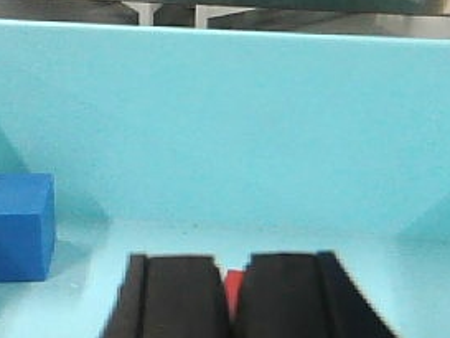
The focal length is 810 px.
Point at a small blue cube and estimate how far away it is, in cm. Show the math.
Location: (7, 228)
Edge pixels: (5, 175), (8, 281)
Span in the image = √((8 - 5)² + (281 - 175)²) = 106 px
Real span ≈ 4.6 cm
Depth = focal length · real span / span in the image = 810 · 4.6 / 106 = 35.2 cm
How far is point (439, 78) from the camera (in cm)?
36.7
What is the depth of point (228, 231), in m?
0.394
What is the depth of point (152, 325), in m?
0.094
